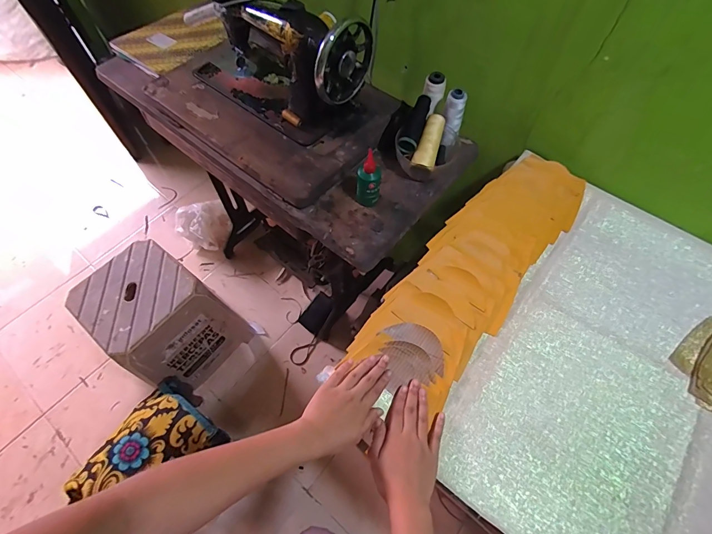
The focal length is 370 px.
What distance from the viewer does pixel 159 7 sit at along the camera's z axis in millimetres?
1471

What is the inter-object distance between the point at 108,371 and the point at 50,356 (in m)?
0.25

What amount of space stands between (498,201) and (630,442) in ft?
1.35

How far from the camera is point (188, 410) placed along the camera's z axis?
88.2 centimetres

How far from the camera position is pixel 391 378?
529 mm

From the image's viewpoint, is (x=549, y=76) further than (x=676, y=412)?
Yes

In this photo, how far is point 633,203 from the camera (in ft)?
2.27

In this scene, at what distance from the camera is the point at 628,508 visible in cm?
46.3

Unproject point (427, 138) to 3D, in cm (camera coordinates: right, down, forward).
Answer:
(13.5, -24.3, 69.8)

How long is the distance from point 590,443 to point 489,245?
12.61 inches

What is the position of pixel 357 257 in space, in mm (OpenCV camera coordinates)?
(2, -17, 645)

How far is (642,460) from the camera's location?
48.6 cm

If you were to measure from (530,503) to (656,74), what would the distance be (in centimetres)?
62.7

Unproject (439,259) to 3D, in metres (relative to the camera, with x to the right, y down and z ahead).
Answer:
(0.139, -0.013, 0.614)

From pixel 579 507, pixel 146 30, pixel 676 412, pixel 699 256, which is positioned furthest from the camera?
pixel 146 30

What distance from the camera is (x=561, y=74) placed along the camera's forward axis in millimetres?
633

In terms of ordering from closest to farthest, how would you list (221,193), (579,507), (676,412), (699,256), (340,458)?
1. (579,507)
2. (676,412)
3. (699,256)
4. (340,458)
5. (221,193)

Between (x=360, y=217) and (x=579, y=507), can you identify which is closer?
(x=579, y=507)

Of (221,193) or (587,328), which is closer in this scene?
(587,328)

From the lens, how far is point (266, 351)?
1326 millimetres

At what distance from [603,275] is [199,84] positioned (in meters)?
0.92

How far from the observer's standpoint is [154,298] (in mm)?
990

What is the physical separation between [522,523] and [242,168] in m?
0.72
